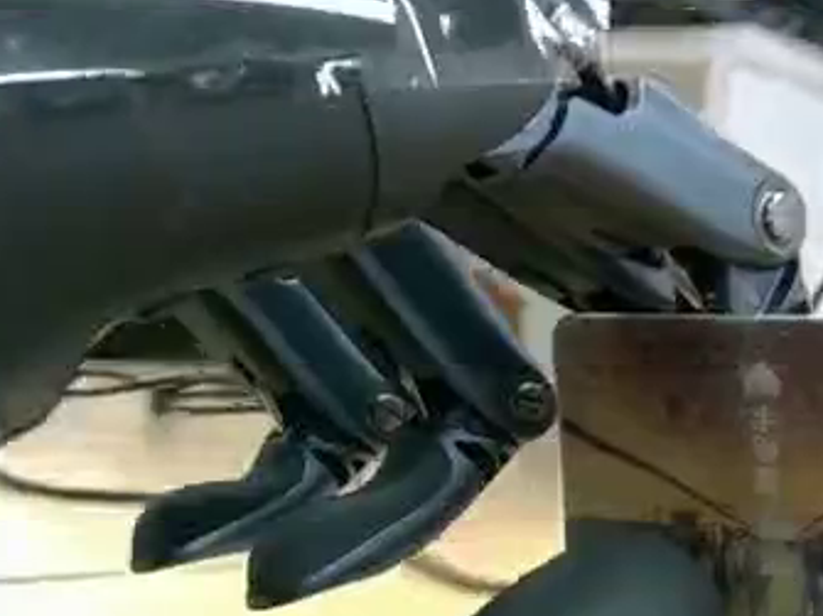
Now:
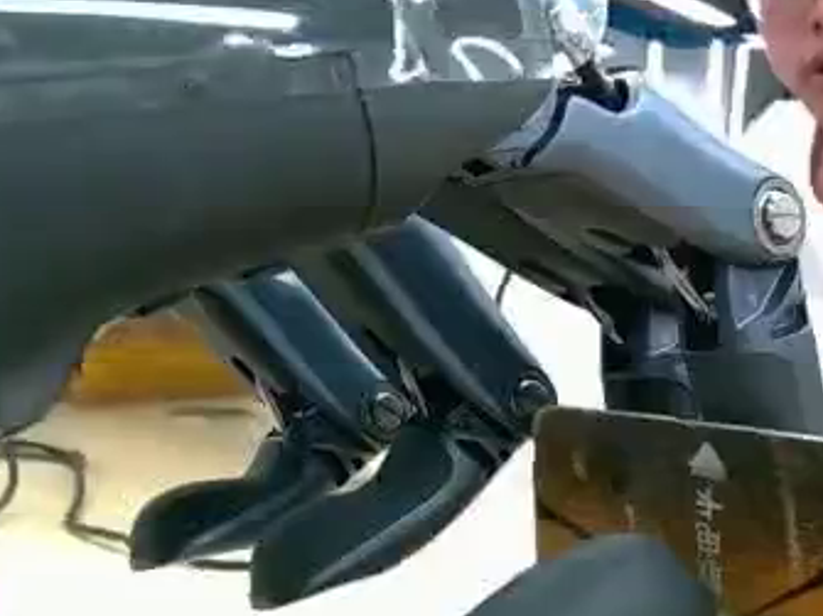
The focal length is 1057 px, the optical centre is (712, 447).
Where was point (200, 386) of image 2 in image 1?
hidden
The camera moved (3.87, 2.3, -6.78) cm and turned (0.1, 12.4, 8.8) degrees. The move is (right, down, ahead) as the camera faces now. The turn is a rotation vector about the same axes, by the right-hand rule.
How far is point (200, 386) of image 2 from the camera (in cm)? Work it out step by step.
Match in image 1: hidden, so can't triangulate
Depth by eye ≈ 91.4 cm
